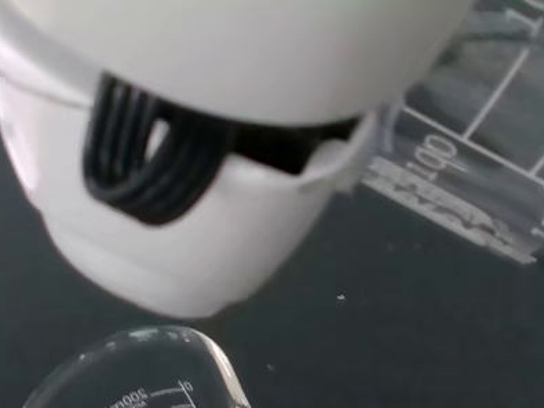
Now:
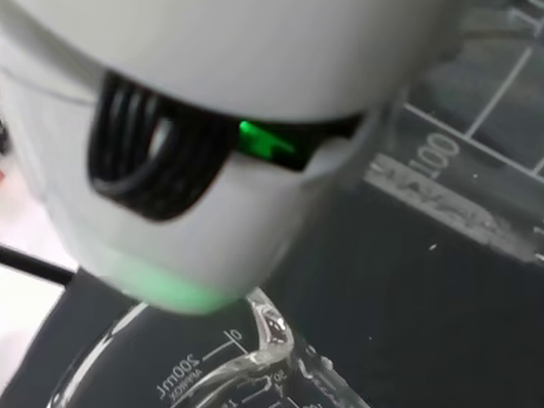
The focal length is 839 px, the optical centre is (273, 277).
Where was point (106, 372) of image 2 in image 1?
[68, 393]
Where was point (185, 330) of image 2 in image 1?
[144, 369]
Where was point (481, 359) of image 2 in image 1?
out of view
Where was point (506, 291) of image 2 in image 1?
[393, 369]
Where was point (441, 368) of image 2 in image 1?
out of view
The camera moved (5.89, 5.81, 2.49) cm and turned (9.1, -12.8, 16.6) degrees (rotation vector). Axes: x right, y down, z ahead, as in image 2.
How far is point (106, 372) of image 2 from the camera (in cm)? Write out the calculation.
Same point in image 1: (68, 393)
Lens distortion: small
With the camera's turn undone = (68, 393) rotated by (-9.1, 12.8, -16.6) degrees = (314, 555)
Disparity in x = 314 - 106 = 208 px
Pixels from centre = 314 - 273 = 41 px
Depth = (focal length * move right - pixels from centre * move ahead) / disparity = (839 * 5.89 - 41 * 2.49) / 208 = (4941.71 - 102.09) / 208 = 4839.62 / 208 = 23.3 cm
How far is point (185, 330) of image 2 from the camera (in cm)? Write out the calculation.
Same point in image 1: (144, 369)
Lens distortion: small
With the camera's turn undone = (144, 369) rotated by (-9.1, 12.8, -16.6) degrees = (381, 512)
Disparity in x = 381 - 185 = 196 px
Pixels from centre = 381 - 273 = 108 px
Depth = (focal length * move right - pixels from centre * move ahead) / disparity = (839 * 5.89 - 108 * 2.49) / 196 = (4941.71 - 268.92) / 196 = 4672.79 / 196 = 23.8 cm
